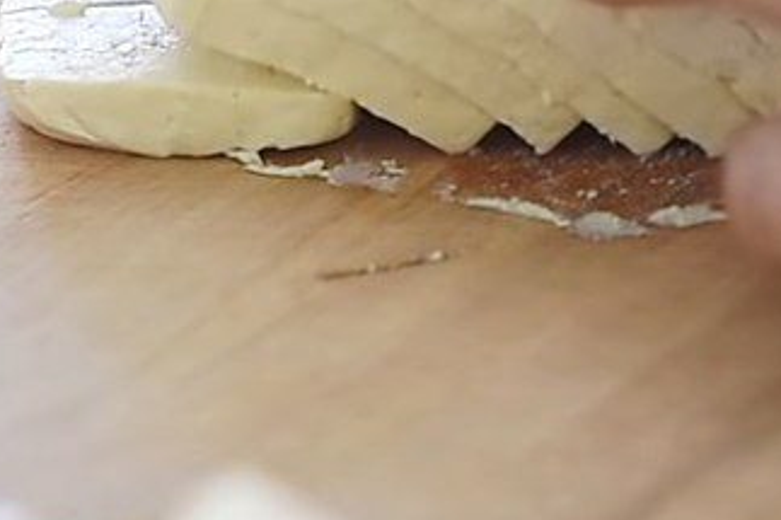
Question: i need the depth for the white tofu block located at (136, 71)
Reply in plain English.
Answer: 0.633 meters, roughly.

